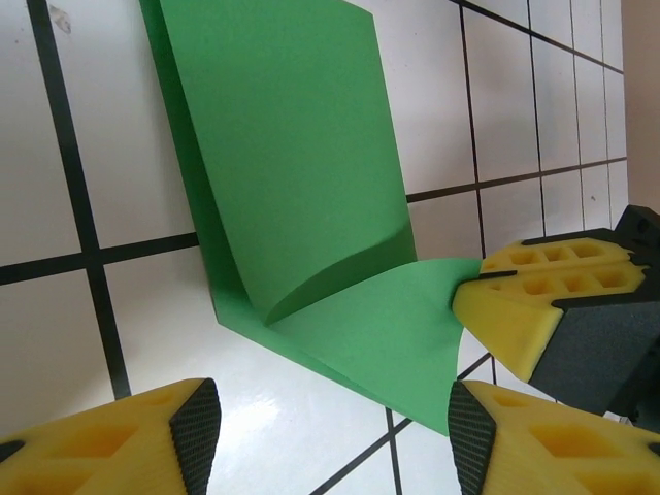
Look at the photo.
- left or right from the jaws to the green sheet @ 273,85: left
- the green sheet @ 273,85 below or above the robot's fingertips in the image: above
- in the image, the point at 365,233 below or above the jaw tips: above
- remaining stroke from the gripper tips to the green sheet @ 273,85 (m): 0.075
